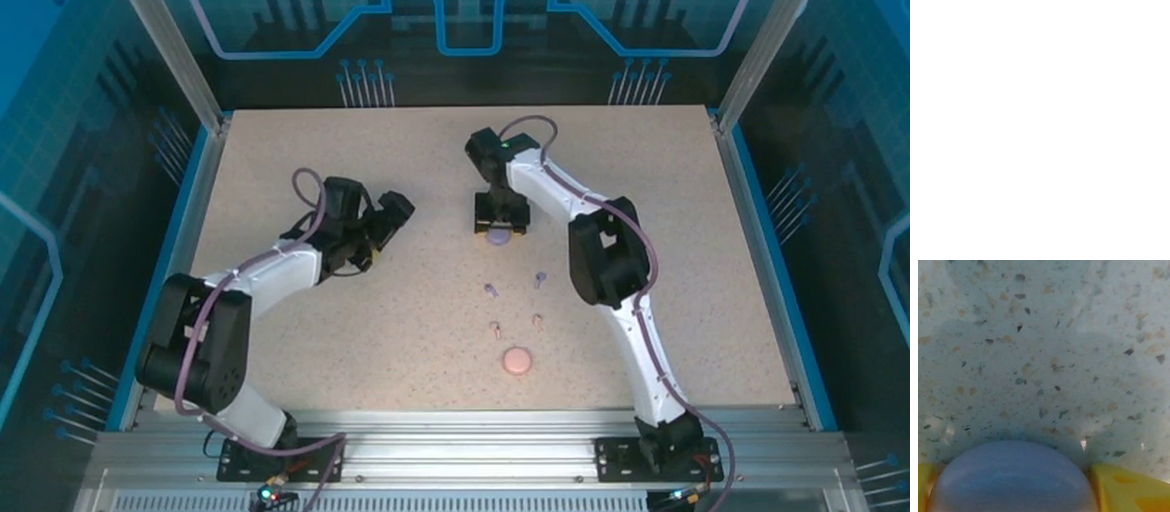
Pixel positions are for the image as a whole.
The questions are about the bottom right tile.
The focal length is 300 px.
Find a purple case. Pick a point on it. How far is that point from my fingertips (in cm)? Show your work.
Where the fingertips would meet: pixel (1012, 479), depth: about 9.3 cm
Purple case: pixel (1014, 504), depth: about 7.2 cm
Forward = object depth - fingertip depth = 7.2 - 9.3 = -2.1 cm
Right of the fingertips: about 0.0 cm
Down from the fingertips: about -0.2 cm
Distance = sqrt(forward^2 + right^2 + down^2) = sqrt((-2.1)^2 + 0.0^2 + (-0.2)^2) = 2.1 cm
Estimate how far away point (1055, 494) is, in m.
0.073
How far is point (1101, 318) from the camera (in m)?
0.075
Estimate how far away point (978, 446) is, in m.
0.082
